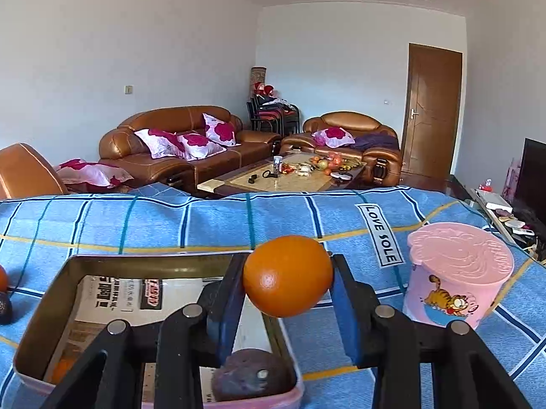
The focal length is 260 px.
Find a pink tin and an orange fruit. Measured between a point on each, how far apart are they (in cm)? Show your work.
Pink tin: at (462, 266), depth ≈ 16.3 cm
Orange fruit: at (288, 273), depth ≈ 10.2 cm
Gap in the image plane ≈ 13.9 cm
Depth gap = 16.3 - 10.2 = 6.1 cm
Total distance = √(gap in the image plane² + depth gap²) = √(13.9² + 6.1²) = 15.2 cm
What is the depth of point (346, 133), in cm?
330.2
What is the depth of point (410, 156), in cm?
379.9
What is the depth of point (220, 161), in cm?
234.5
